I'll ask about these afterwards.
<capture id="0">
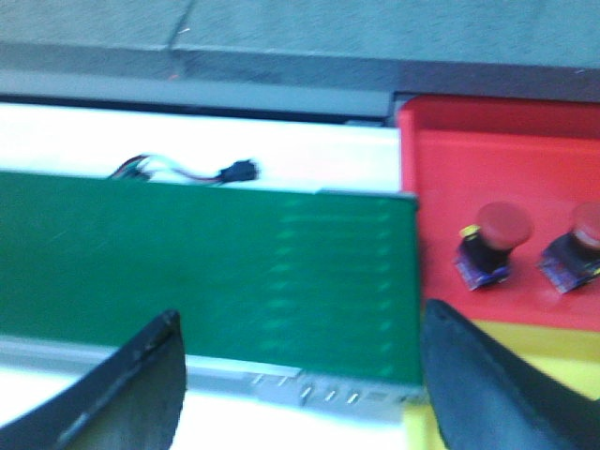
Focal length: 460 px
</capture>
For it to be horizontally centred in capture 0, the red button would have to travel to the left.
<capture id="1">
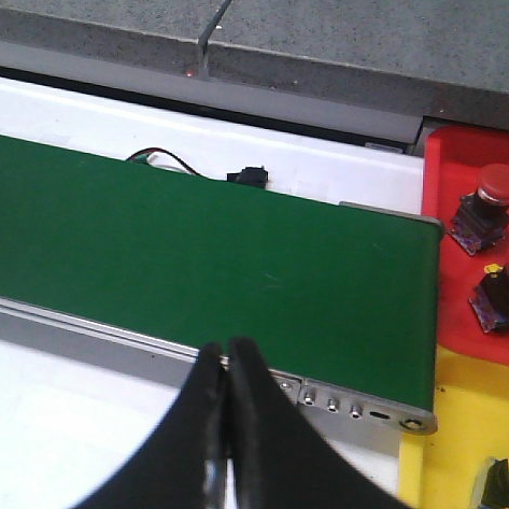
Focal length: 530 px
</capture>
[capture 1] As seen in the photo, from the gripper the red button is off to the right.
